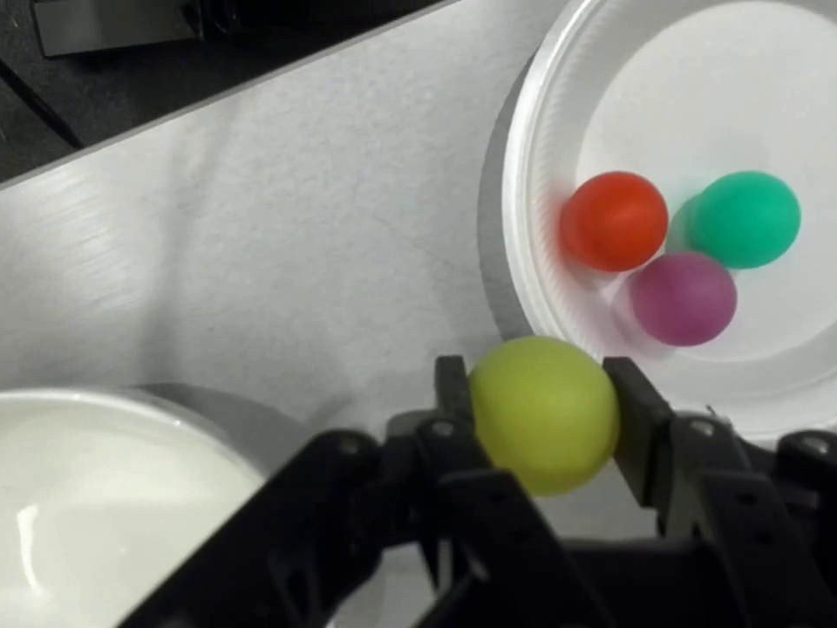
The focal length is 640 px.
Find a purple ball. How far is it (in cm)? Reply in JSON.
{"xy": [683, 299], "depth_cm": 24.3}
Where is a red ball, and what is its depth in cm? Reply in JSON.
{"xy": [615, 221], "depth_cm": 23.8}
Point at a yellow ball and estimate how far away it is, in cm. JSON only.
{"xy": [545, 427], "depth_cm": 14.7}
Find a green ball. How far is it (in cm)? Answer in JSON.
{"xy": [745, 219], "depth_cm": 24.6}
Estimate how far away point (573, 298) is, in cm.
26.6
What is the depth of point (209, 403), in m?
0.27
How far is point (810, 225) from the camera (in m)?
0.29
